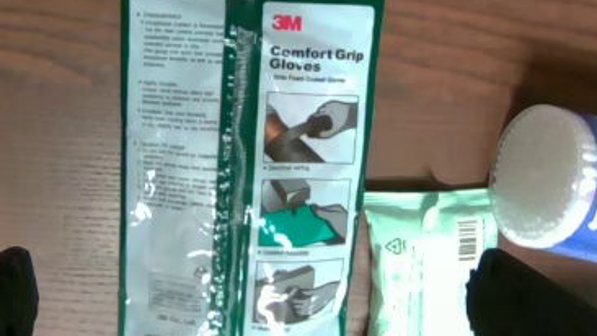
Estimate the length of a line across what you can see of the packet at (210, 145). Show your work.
True size: about 13.4 cm
Edges: (122, 144), (365, 147)
Apparent size = sqrt((365 - 122)^2 + (147 - 144)^2) = 243 px
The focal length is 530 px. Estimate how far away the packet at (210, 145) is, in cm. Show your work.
Depth = focal length * true size / apparent size = 530 * 13.4 / 243 = 29.2 cm
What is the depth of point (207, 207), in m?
0.29
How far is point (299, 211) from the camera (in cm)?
29.4
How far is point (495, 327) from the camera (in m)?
0.09
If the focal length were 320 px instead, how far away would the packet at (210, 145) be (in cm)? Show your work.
Depth = focal length * true size / apparent size = 320 * 13.4 / 243 = 17.6 cm
